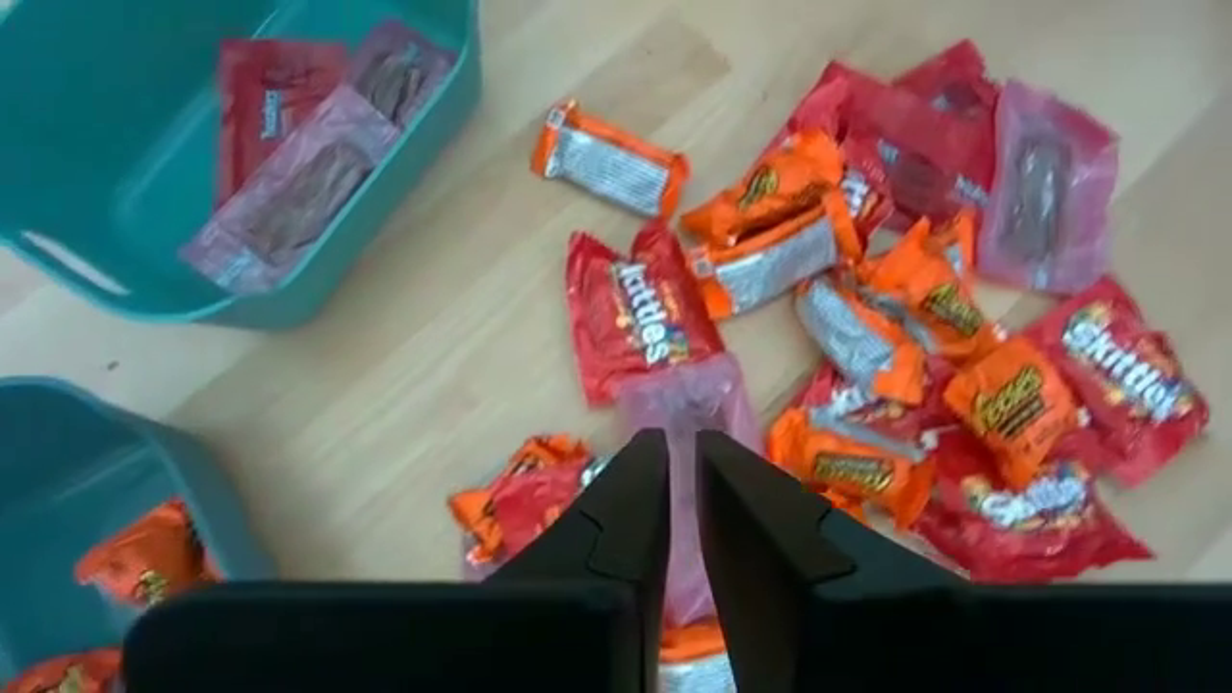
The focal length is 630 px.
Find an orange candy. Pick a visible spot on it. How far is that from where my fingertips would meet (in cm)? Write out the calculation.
Where the fingertips would meet: at (679, 460), depth ≈ 11.0 cm
Orange candy: at (1007, 393), depth ≈ 28.1 cm
Ahead = object depth − fingertip depth = 28.1 − 11.0 = 17.1 cm
Right of the fingertips ≈ 16.6 cm
Down from the fingertips ≈ 0.0 cm
Total distance = √(ahead² + right² + down²) = √(17.1² + 16.6² + 0.0²) = 23.8 cm
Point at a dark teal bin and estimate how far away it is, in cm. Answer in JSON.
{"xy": [108, 114], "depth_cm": 28.5}
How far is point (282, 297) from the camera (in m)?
0.254
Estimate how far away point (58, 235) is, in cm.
25.3
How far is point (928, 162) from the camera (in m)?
0.312
